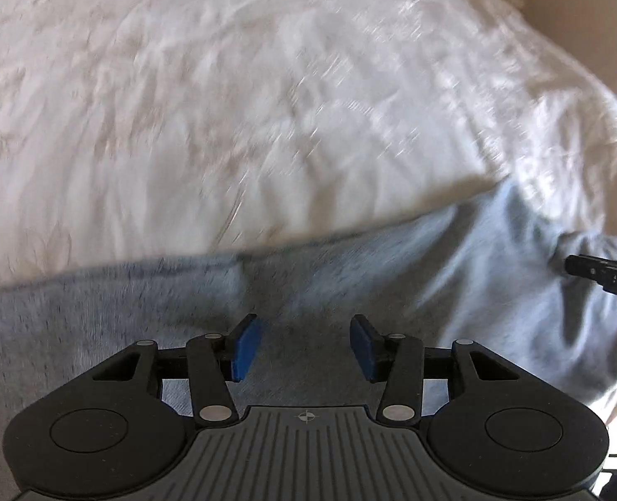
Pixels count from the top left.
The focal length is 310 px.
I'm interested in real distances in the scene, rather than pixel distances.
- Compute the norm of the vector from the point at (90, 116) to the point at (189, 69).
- 78 millimetres
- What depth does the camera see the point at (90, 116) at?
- 157 millimetres
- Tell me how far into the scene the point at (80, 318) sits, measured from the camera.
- 127 millimetres
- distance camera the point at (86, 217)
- 141 millimetres
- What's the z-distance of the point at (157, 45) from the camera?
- 186 millimetres
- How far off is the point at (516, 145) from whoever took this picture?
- 286 millimetres
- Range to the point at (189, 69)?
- 185 millimetres
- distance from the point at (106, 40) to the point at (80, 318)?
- 232 millimetres
